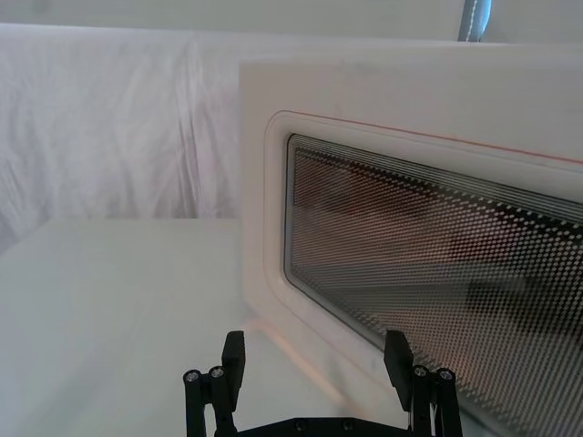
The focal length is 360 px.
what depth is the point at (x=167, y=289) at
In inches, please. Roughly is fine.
17 inches
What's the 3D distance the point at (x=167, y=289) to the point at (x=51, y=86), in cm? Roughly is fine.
43 centimeters
